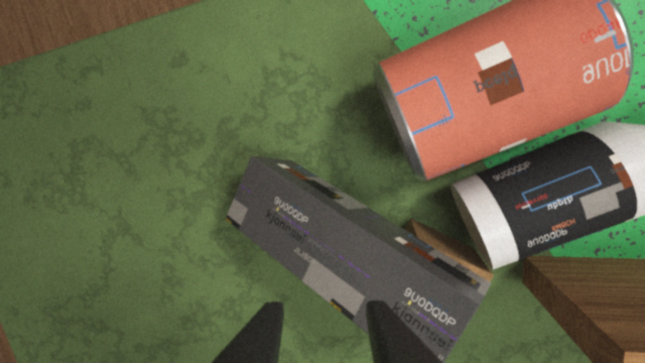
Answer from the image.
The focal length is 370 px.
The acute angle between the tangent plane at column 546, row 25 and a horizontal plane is 26 deg.
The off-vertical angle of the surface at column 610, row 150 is 48 deg.
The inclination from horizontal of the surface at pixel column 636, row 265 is 90 deg.
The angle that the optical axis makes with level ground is 77 deg.
